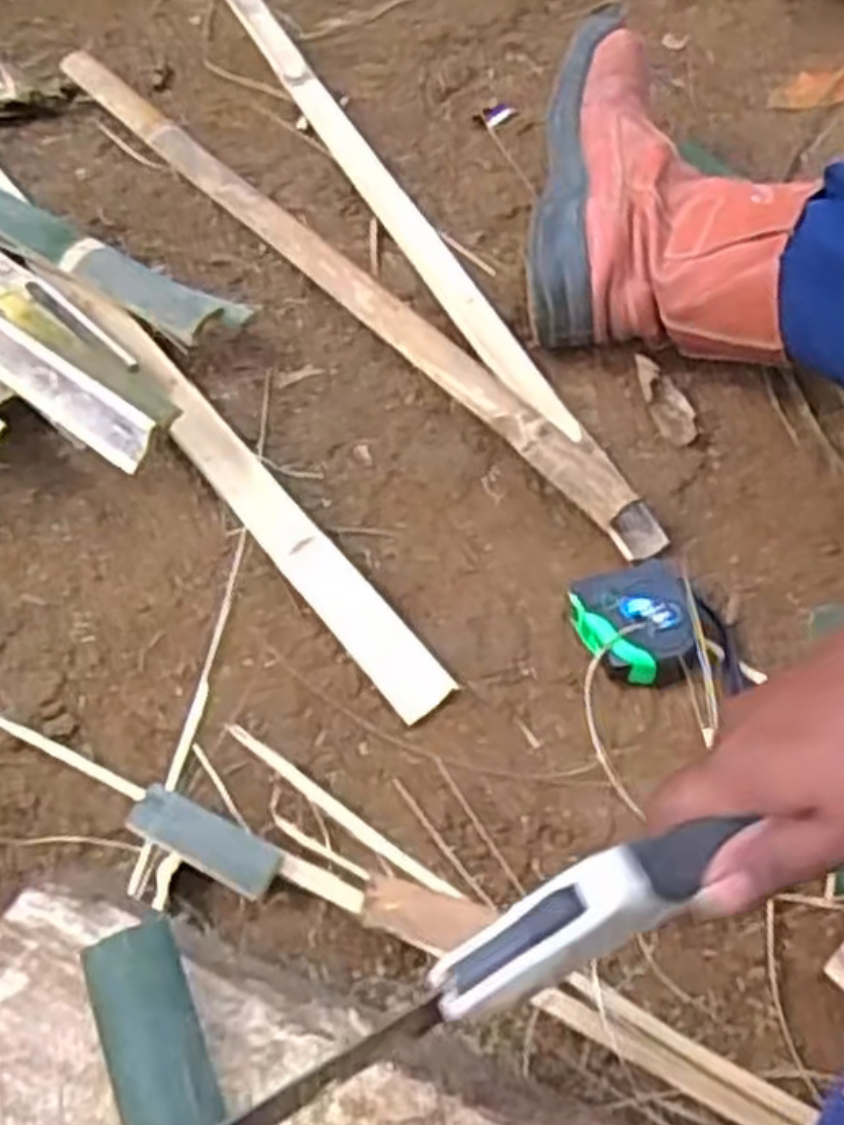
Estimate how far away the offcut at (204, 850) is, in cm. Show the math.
Edges: (138, 800), (276, 880)
True span ≈ 8.4 cm
Apparent span = sqrt((276 - 138)^2 + (880 - 800)^2) = 160 px
Focal length ≈ 1090 px
Distance = focal length * true span / apparent span = 1090 * 8.4 / 160 = 57.2 cm
